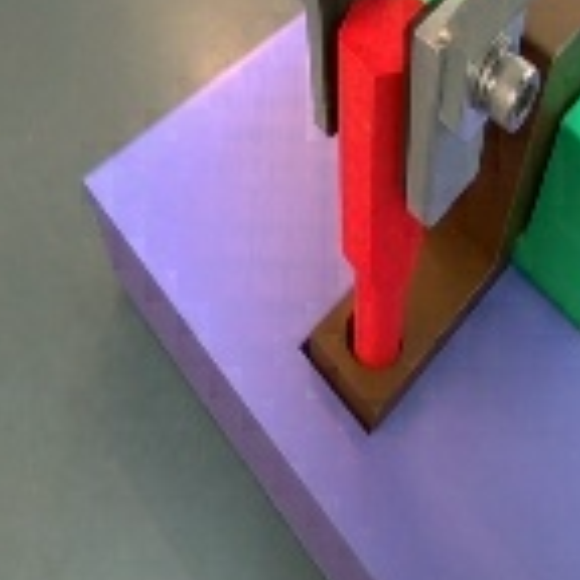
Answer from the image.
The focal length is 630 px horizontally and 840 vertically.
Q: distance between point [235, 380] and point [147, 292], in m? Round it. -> That's roughly 0.06 m.
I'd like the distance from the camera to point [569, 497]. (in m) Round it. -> Around 0.19 m.
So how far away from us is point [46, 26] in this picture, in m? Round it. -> It's 0.37 m away.
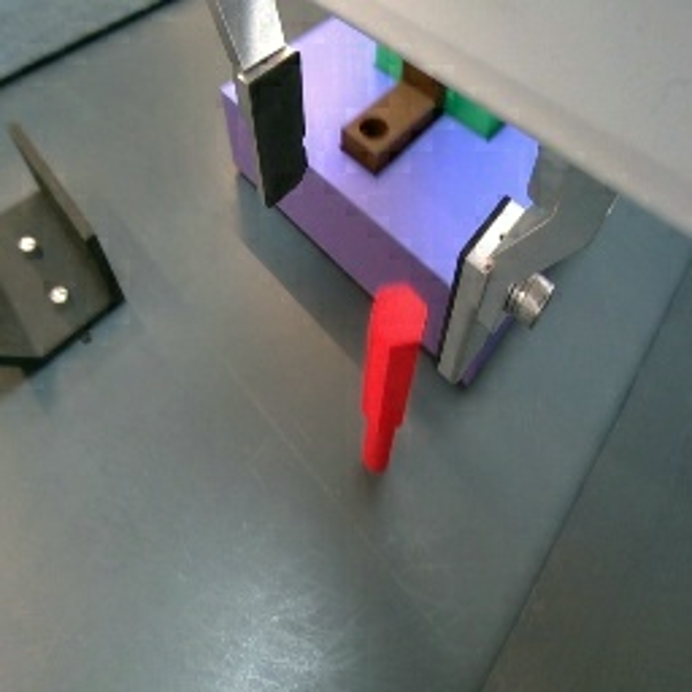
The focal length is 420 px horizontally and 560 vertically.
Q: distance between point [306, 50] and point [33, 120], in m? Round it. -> That's roughly 0.26 m.
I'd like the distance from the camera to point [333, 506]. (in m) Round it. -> Around 0.23 m.
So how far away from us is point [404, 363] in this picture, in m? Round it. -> It's 0.16 m away.
